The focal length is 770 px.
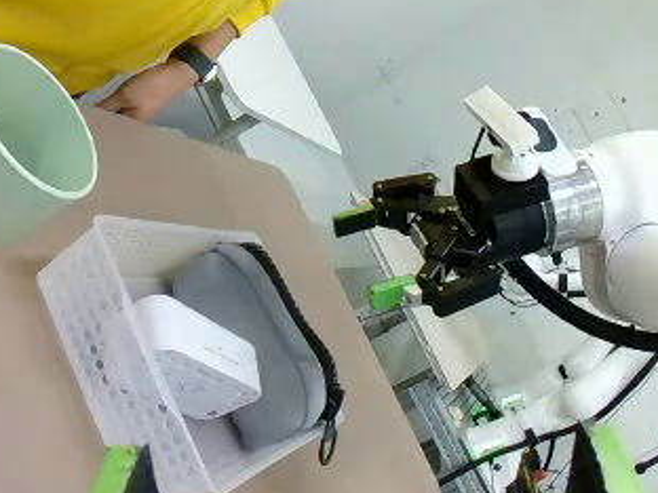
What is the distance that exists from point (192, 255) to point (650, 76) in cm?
296.0

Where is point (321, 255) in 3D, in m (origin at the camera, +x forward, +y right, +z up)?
(1.196, -0.011, -0.015)

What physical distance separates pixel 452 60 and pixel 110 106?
9.340 feet

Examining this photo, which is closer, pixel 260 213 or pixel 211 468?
pixel 211 468

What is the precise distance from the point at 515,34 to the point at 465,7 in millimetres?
272

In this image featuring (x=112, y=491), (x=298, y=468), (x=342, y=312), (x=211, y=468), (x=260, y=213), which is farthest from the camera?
(x=342, y=312)

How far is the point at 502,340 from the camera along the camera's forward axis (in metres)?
3.340

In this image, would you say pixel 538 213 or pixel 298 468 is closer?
pixel 538 213

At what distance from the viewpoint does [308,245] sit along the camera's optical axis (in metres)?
1.171

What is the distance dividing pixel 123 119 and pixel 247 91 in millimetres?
552

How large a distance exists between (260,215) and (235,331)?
1.217ft

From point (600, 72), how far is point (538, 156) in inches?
114.50

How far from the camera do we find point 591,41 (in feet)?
10.634

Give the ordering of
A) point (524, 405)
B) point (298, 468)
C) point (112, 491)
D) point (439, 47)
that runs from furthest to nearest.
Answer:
point (439, 47) > point (524, 405) > point (298, 468) > point (112, 491)

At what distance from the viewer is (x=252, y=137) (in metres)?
1.516

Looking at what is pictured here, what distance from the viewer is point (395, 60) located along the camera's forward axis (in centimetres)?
360.5

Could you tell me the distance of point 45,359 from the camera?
51.4 cm

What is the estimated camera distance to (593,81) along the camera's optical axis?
323.5 cm

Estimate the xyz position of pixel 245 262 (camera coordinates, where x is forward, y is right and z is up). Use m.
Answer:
(0.690, -0.075, -0.014)

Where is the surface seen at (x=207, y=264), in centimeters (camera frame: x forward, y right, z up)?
(68.9, -11.0, -1.7)

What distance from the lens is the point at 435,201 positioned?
62.9cm

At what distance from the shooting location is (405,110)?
360.9 cm

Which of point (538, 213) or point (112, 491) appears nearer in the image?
point (112, 491)
